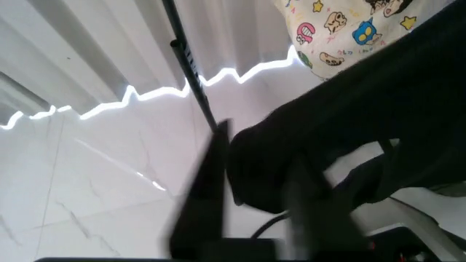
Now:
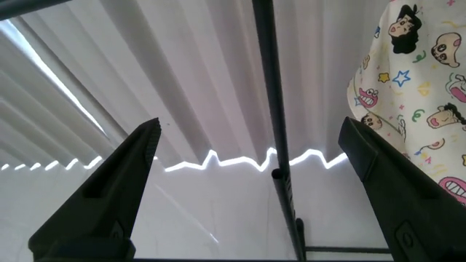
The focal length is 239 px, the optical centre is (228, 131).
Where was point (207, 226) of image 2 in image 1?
[140, 157]
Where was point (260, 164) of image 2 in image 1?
[181, 90]
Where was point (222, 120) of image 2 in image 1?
[130, 46]
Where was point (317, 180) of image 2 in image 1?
[234, 94]
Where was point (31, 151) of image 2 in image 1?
out of view
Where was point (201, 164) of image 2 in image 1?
[120, 100]
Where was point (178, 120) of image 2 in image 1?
[78, 52]
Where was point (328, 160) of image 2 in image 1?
[240, 75]
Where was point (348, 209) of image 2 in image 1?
[262, 113]
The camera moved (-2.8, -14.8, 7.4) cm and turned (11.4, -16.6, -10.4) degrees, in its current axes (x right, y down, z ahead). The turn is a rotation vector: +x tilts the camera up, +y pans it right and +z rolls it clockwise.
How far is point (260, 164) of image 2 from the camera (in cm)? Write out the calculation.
Match in image 1: (181, 90)
Lens distortion: small
Corrected for the turn = (181, 90) rotated by (-11.4, 16.6, 10.4) degrees = (255, 137)
Disparity in y = 137 - 164 = -27 px
Pixels from centre = 137 - 131 = 6 px
Depth = (focal length * move down - pixels from centre * move ahead) / disparity = (239 * (-14.8) - 6 * 7.4) / (-27) = (-3537.2 - 44.4) / (-27) = -3581.6 / (-27) = 132.7 cm
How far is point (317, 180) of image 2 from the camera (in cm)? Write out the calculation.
Match in image 1: (234, 94)
Lens distortion: small
Corrected for the turn = (234, 94) rotated by (-11.4, 16.6, 10.4) degrees = (308, 150)
Disparity in y = 150 - 180 = -30 px
Pixels from centre = 150 - 131 = 19 px
Depth = (focal length * move down - pixels from centre * move ahead) / disparity = (239 * (-14.8) - 19 * 7.4) / (-30) = (-3537.2 - 140.6) / (-30) = -3677.8 / (-30) = 122.6 cm
